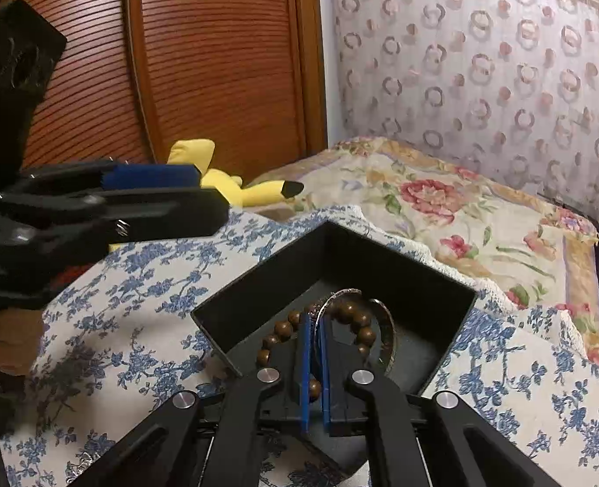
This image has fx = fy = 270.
Question: Does the gap between the lens and the box seen at (404, 280) exceed 7 centimetres? Return a boolean.
Answer: True

Question: What's the range from the camera to the point at (262, 86), in cm? Round it. Say it as you would aloud.
Answer: Ninety-six centimetres.

Question: Camera-to-point at (334, 426) range, in cm? Round it. Say it as you would aloud.
Answer: Six centimetres.

Question: In this picture, how far from the camera is the point at (269, 386), in cm? Round it. Say it as you would aloud.
Answer: Seven centimetres.

